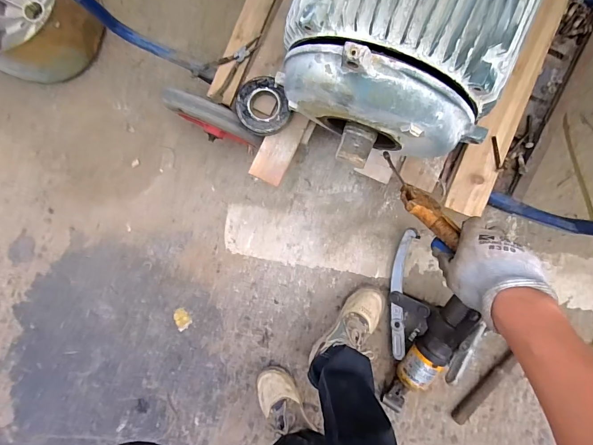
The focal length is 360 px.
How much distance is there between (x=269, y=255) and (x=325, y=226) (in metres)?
0.19

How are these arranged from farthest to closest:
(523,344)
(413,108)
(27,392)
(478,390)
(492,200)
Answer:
(27,392) > (478,390) > (492,200) > (413,108) > (523,344)

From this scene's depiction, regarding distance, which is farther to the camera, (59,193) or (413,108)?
(59,193)

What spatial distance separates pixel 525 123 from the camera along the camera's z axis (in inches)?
29.17

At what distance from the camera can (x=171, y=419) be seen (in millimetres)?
1090

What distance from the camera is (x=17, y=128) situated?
1.10m

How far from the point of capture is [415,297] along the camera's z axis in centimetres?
103.3

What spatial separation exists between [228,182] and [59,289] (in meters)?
0.65

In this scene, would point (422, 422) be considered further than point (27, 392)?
No

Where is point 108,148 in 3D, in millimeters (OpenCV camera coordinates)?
(-573, -227, 1081)

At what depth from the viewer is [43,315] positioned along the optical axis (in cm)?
115.2

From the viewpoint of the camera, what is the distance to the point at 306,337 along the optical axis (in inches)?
42.16

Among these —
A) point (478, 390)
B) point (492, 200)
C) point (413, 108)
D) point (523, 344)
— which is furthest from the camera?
point (478, 390)

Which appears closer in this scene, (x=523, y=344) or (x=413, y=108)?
(x=523, y=344)

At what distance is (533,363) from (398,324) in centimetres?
71.3

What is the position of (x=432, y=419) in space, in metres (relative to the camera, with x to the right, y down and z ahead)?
(0.392, 0.565, 1.035)

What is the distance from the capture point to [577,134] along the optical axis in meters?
0.94

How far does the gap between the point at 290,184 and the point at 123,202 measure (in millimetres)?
528

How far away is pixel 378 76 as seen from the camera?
0.42 m

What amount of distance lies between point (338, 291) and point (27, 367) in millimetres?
1016

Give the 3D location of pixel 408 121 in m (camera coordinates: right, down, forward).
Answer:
(0.143, -0.129, 0.448)

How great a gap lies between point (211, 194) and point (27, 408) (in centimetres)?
88.4

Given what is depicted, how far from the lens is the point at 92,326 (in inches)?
44.32
